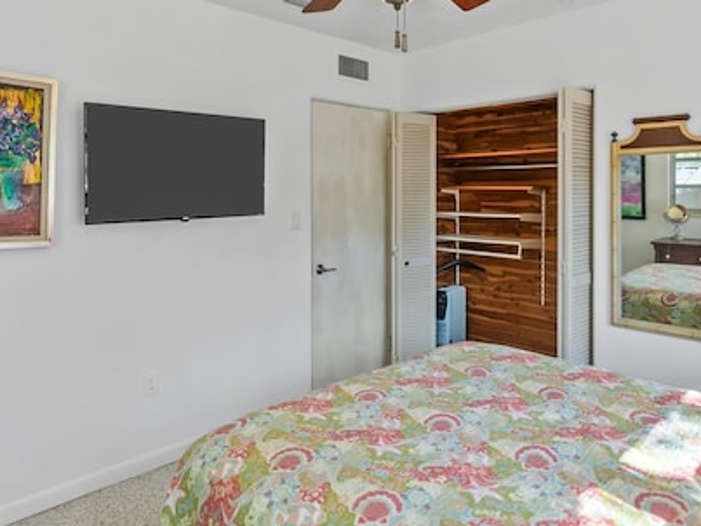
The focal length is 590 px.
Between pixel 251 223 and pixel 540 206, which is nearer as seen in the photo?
pixel 251 223

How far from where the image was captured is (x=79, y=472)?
2.86 meters

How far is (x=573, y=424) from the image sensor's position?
6.02 ft

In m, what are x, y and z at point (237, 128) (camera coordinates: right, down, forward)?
(-0.63, -0.75, 3.23)

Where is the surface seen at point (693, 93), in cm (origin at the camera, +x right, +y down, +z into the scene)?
(172, -85, 287)

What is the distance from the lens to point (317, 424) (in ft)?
6.07

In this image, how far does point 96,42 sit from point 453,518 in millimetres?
2585

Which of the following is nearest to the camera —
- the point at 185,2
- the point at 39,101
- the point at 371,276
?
the point at 39,101

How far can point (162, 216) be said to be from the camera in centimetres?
296

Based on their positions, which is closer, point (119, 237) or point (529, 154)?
point (119, 237)

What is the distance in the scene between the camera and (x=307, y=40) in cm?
362

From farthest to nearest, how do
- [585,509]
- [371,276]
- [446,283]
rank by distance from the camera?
1. [446,283]
2. [371,276]
3. [585,509]

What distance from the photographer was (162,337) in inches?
122

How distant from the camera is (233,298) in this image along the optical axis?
3.39m

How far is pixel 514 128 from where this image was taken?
4645 millimetres

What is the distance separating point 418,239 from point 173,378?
1927 mm

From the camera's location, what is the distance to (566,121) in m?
3.14

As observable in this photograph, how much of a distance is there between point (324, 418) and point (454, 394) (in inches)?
19.8

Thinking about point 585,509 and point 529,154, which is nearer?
point 585,509

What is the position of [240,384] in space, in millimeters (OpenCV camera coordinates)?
(-635, 698, 3462)

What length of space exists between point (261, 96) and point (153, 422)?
6.24 feet

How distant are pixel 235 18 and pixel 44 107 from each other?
47.4 inches

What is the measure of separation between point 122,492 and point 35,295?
1.03 metres
